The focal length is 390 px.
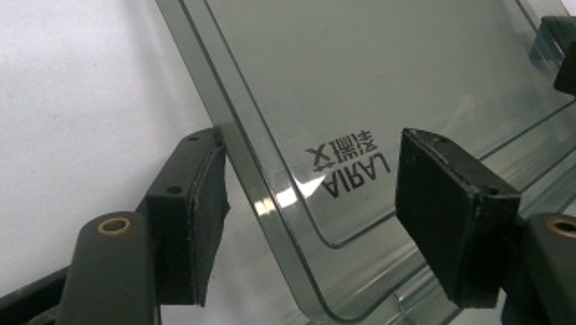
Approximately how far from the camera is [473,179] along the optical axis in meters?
0.07

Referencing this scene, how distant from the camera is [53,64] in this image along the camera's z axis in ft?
0.30

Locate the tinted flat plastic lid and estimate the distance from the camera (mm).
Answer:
[360, 53], 149 mm

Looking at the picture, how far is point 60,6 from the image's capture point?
0.316ft

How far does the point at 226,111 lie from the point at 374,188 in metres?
0.06

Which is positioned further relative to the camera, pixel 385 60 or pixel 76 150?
pixel 385 60

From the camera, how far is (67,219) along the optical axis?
89 mm

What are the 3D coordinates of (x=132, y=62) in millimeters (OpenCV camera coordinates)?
(-42, -27, 103)

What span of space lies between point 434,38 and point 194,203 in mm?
148

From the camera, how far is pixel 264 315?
0.11m

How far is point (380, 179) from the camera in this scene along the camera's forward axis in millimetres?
133

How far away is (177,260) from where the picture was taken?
0.227ft

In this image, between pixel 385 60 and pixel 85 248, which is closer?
pixel 85 248

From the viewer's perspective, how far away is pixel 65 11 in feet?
0.32

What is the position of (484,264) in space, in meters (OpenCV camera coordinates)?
(0.036, 0.019, 0.073)

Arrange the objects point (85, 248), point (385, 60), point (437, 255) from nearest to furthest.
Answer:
point (85, 248)
point (437, 255)
point (385, 60)

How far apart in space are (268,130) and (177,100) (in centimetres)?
2.7

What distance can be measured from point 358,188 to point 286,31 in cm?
5.8
